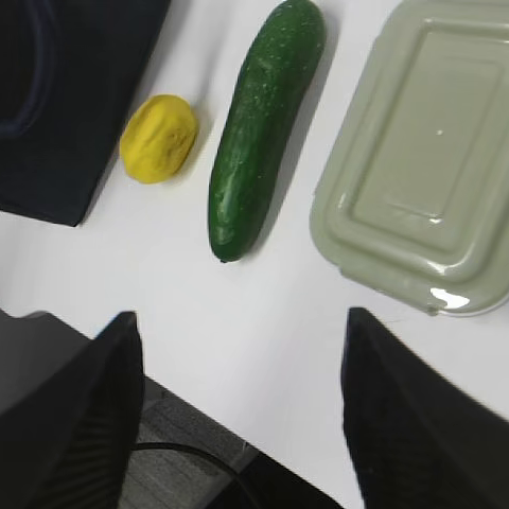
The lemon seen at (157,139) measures 5 cm across.
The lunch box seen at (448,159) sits 23 cm from the camera.
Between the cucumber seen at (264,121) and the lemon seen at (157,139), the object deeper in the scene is the lemon.
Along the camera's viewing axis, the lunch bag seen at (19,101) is 34 cm out.
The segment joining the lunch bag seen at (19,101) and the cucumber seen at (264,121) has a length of 16 cm.
